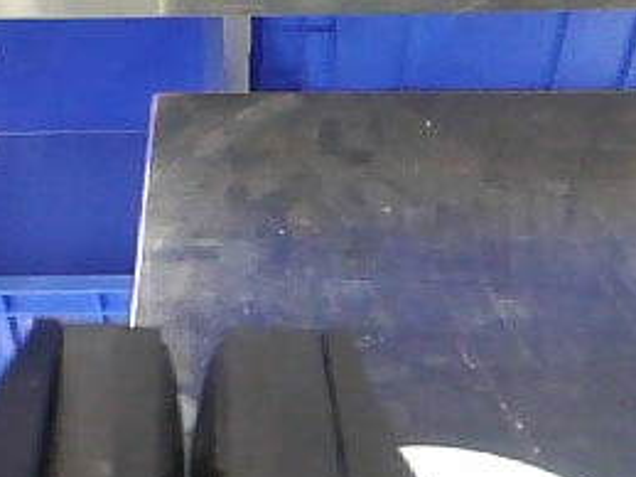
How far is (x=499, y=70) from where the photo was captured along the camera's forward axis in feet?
3.198

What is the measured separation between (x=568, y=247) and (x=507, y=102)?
83 millimetres

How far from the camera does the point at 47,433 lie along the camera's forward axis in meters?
0.097

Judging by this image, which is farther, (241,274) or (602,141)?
(602,141)

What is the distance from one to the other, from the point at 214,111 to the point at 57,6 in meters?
0.085

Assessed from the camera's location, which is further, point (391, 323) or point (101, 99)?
point (101, 99)

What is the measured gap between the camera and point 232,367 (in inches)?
4.22

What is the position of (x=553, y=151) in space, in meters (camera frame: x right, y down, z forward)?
(0.099, -0.038, 0.534)

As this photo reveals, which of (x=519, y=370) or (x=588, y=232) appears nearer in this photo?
(x=519, y=370)

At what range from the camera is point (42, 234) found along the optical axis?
1028 mm

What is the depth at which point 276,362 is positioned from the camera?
0.359 ft

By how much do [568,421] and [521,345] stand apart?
0.111 feet

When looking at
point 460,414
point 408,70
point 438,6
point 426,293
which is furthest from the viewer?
point 408,70

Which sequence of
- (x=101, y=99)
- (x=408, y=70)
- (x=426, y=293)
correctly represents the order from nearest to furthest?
(x=426, y=293)
(x=408, y=70)
(x=101, y=99)

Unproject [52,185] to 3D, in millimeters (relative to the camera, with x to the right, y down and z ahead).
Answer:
(-234, -46, 1066)

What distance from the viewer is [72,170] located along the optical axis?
1.078 metres

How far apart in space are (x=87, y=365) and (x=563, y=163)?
0.441m

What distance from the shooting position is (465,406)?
451 millimetres

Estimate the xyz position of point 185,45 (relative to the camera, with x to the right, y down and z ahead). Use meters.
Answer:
(-0.114, -0.168, 1.046)

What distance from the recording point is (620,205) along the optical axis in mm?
515

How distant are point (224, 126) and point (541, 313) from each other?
0.157 m

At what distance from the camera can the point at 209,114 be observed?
54.4cm

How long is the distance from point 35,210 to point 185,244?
0.585 metres
